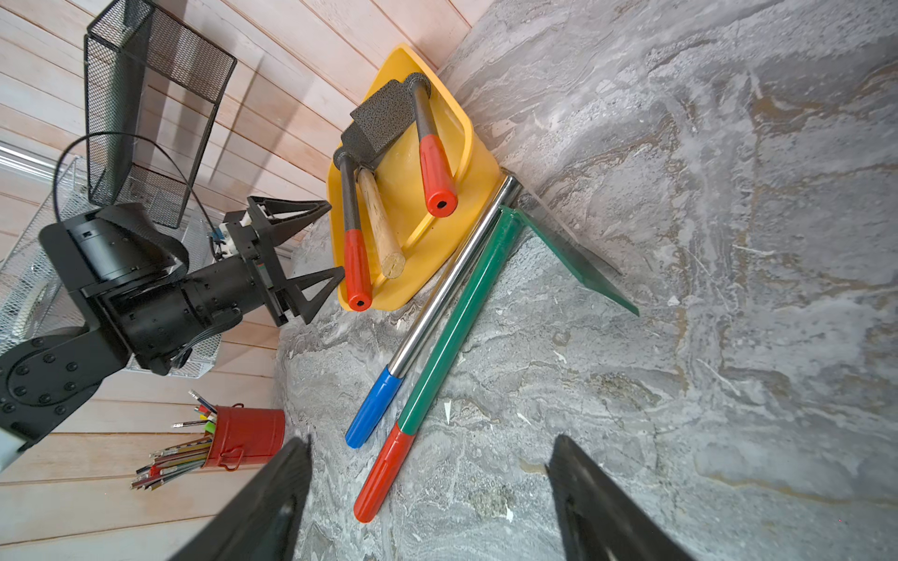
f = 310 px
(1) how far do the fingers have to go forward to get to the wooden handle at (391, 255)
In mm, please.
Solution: about 206 millimetres
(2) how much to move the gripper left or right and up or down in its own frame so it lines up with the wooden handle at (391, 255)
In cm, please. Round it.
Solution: left 4 centimetres, down 3 centimetres
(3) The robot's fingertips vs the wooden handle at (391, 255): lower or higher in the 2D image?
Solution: lower
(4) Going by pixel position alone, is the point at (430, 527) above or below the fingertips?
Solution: below
